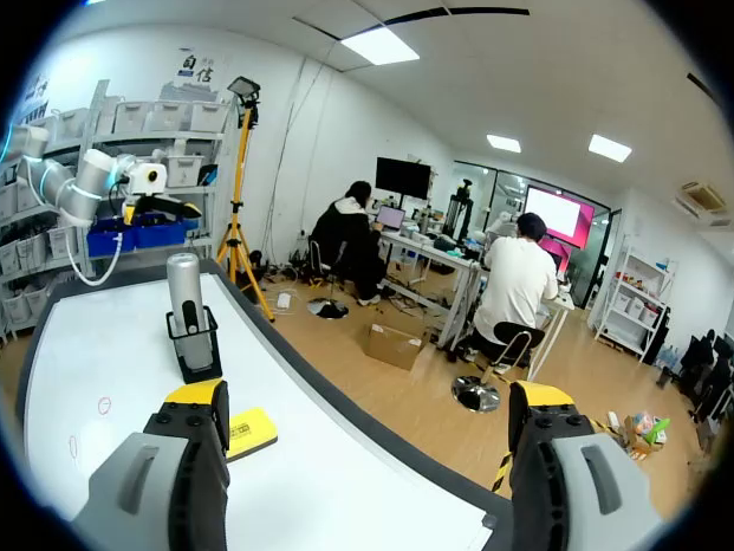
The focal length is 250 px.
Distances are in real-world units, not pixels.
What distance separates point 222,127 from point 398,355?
2.143 meters

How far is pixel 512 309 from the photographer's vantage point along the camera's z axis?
116.7 cm

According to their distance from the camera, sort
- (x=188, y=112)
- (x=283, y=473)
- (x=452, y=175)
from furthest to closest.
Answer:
(x=452, y=175) → (x=188, y=112) → (x=283, y=473)

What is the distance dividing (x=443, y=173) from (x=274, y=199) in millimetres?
4099

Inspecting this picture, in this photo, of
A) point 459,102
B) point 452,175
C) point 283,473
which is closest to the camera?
point 283,473

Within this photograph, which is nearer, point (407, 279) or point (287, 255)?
point (287, 255)

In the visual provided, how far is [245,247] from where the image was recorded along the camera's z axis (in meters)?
2.027

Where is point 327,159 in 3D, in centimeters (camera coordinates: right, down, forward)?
(-49.7, -147.8, 290.0)

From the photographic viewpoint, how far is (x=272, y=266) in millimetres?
2768

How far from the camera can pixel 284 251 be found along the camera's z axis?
114.11 inches

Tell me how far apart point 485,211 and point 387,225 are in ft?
12.492

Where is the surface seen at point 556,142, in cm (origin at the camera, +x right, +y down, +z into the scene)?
(299.1, -212.0, 267.3)

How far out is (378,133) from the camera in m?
3.370

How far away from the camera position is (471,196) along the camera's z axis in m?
5.190

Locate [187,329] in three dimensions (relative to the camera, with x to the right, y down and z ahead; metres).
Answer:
(-0.252, 0.075, 0.278)

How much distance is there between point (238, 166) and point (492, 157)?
5300mm

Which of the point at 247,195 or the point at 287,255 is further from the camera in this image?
the point at 287,255

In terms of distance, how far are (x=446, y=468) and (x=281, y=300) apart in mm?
2058

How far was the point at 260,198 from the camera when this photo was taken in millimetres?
2428

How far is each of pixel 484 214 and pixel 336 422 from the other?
5.708 metres

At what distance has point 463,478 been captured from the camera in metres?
0.242

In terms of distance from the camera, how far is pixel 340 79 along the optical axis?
2.515 meters
